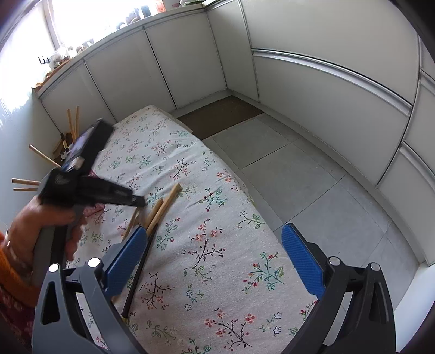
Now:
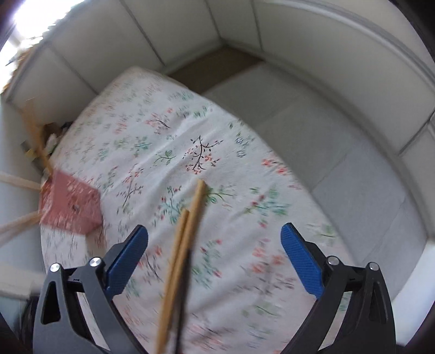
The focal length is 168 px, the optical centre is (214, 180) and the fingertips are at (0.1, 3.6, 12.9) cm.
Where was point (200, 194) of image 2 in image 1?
[174, 191]
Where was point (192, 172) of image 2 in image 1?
[172, 179]
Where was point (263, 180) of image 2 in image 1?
[214, 184]
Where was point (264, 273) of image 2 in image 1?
[203, 242]
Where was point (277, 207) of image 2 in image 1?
[219, 199]
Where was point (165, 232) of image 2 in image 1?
[146, 213]
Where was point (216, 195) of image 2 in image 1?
[184, 192]
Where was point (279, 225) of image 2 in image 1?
[218, 211]
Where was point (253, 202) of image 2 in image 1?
[205, 196]
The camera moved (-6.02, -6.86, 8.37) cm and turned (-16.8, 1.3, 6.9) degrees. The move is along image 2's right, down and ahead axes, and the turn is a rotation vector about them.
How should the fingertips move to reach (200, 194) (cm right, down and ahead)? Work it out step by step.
Same point in image 1: (174, 191)
Lens distortion: small
Corrected for the turn = (174, 191) rotated by (16.8, -1.3, -6.9) degrees = (168, 146)
Shift in y = 146 - 194 = -48 px
Pixels from centre = 146 - 180 = -34 px
Depth = (focal length * move down - pixels from centre * move ahead) / shift = (168 * (-6.86) - (-34) * 8.37) / (-48) = (-1152.48 - (-284.58)) / (-48) = -867.9 / (-48) = 18.1 cm
Right of the camera = (x - centre x) * depth / focal length = (200 - 214) * 18.1 / 168 = -1.5 cm
Down from the camera = (y - centre y) * depth / focal length = (194 - 180) * 18.1 / 168 = 1.5 cm
Offset = (right, down, depth) - fingertips = (-1.5, 1.5, 18.1) - (0.1, 3.6, 12.9) = (-1.6, -2.1, 5.2) cm
Would the fingertips close on that exact spot? no
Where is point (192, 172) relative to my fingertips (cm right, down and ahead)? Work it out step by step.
Same point in image 1: (172, 179)
Lens distortion: small
Corrected for the turn = (172, 179) rotated by (16.8, -1.3, -6.9) degrees = (163, 134)
Shift in y = 134 - 172 = -38 px
Pixels from centre = 134 - 180 = -46 px
Depth = (focal length * move down - pixels from centre * move ahead) / shift = (168 * (-6.86) - (-46) * 8.37) / (-38) = (-1152.48 - (-385.02)) / (-38) = -767.46 / (-38) = 20.2 cm
Right of the camera = (x - centre x) * depth / focal length = (192 - 214) * 20.2 / 168 = -2.6 cm
Down from the camera = (y - centre y) * depth / focal length = (172 - 180) * 20.2 / 168 = -1.0 cm
Offset = (right, down, depth) - fingertips = (-2.6, -1.0, 20.2) - (0.1, 3.6, 12.9) = (-2.7, -4.6, 7.3) cm
Would the fingertips close on that exact spot? no
